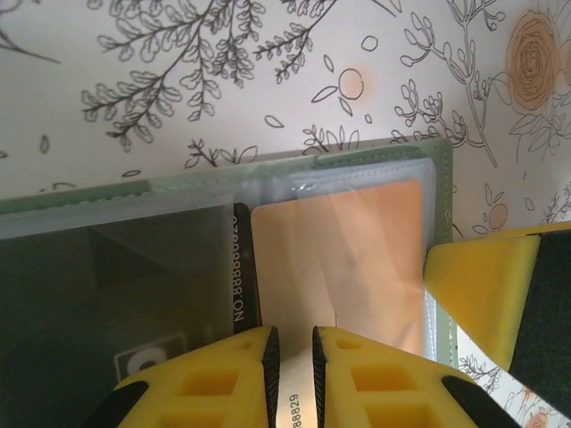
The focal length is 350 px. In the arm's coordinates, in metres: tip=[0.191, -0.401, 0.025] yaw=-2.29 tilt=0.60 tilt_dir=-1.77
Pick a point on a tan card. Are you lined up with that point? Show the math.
Tan card: pixel (349, 259)
Where the gripper would land, going straight down: (284, 332)
Gap right in the image ≈ 0.023 m
Gap up in the image ≈ 0.018 m
Image right, in the arm's axes = (cos(yaw), sin(yaw)) = (cos(-2.29), sin(-2.29)) = (-0.659, -0.752)
Image up, in the arm's axes = (-sin(yaw), cos(yaw)) = (0.752, -0.659)
Move = gap right · image right + gap up · image up = 0.023 · (-0.659, -0.752) + 0.018 · (0.752, -0.659) = (-0.002, -0.029) m
Target = tip + move = (0.191, -0.401) + (-0.002, -0.029) = (0.189, -0.430) m
Length of the move = √((-0.002)² + (-0.029)²) = 0.029 m
Lined up (within 0.02 m)? 0.029 ≥ 0.02, so no
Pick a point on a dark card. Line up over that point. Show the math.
Dark card: pixel (107, 285)
Where the gripper would land, going straight down: (284, 332)
Gap right in the image ≈ -0.042 m
Gap up in the image ≈ 0.022 m
Image right, in the arm's axes = (cos(yaw), sin(yaw)) = (cos(-2.29), sin(-2.29)) = (-0.659, -0.752)
Image up, in the arm's axes = (-sin(yaw), cos(yaw)) = (0.752, -0.659)
Move = gap right · image right + gap up · image up = -0.042 · (-0.659, -0.752) + 0.022 · (0.752, -0.659) = (0.044, 0.017) m
Target = tip + move = (0.191, -0.401) + (0.044, 0.017) = (0.235, -0.384) m
Length of the move = √(0.044² + 0.017²) = 0.047 m
Lined up before moving (within 0.02 m)? 0.047 ≥ 0.02, so no
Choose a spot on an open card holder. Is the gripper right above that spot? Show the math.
Open card holder: pixel (384, 160)
Where the gripper would land, going straight down: (284, 332)
Gap right in the image ≈ 0.039 m
Gap up in the image ≈ 0.047 m
Image right, in the arm's axes = (cos(yaw), sin(yaw)) = (cos(-2.29), sin(-2.29)) = (-0.659, -0.752)
Image up, in the arm's axes = (-sin(yaw), cos(yaw)) = (0.752, -0.659)
Move = gap right · image right + gap up · image up = 0.039 · (-0.659, -0.752) + 0.047 · (0.752, -0.659) = (0.010, -0.060) m
Target = tip + move = (0.191, -0.401) + (0.010, -0.060) = (0.201, -0.461) m
Length of the move = √(0.010² + (-0.060)²) = 0.061 m
Lined up (within 0.02 m)? 0.061 ≥ 0.02, so no
